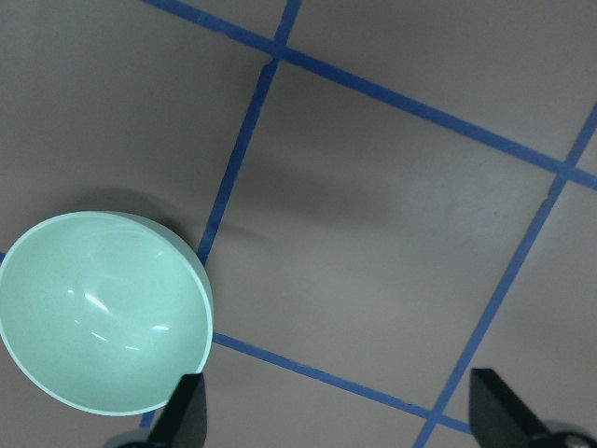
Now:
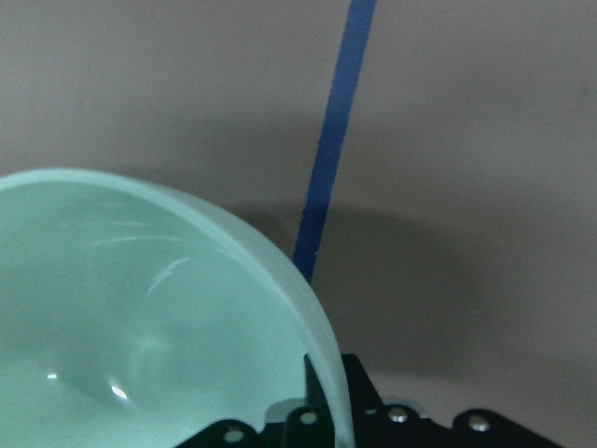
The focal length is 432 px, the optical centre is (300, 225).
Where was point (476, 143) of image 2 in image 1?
[292, 212]
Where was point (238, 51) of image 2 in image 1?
[178, 146]
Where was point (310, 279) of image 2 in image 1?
[203, 266]
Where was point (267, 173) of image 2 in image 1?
[187, 210]
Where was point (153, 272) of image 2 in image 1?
[120, 252]
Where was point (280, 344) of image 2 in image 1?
[182, 297]
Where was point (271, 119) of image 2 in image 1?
[192, 184]
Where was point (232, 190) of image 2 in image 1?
[167, 216]
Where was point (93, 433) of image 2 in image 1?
[80, 329]
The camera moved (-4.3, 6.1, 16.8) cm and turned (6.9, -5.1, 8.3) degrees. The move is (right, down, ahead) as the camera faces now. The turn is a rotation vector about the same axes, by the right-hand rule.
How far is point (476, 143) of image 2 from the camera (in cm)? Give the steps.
Same point in image 1: (292, 212)
Lens distortion: small
With the camera's turn undone = (292, 212) rotated by (-6.9, 5.1, -8.3) degrees = (332, 263)
Disparity in x = 332 - 476 = -144 px
Pixels from centre = 332 - 300 = 32 px
Depth = (focal length · move right - pixels from centre · move ahead) / disparity = (432 · (-4.3) - 32 · 16.8) / (-144) = (-1857.6 - 537.6) / (-144) = -2395.2 / (-144) = 16.6 cm
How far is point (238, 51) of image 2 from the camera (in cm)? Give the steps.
Same point in image 1: (178, 146)
Lens distortion: small
With the camera's turn undone = (178, 146) rotated by (-6.9, 5.1, -8.3) degrees = (214, 215)
Disparity in y = 215 - 51 = 164 px
Pixels from centre = 215 - 225 = -10 px
Depth = (focal length · move down - pixels from centre · move ahead) / disparity = (432 · 6.1 - (-10) · 16.8) / 164 = (2635.2 - (-168)) / 164 = 2803.2 / 164 = 17.1 cm
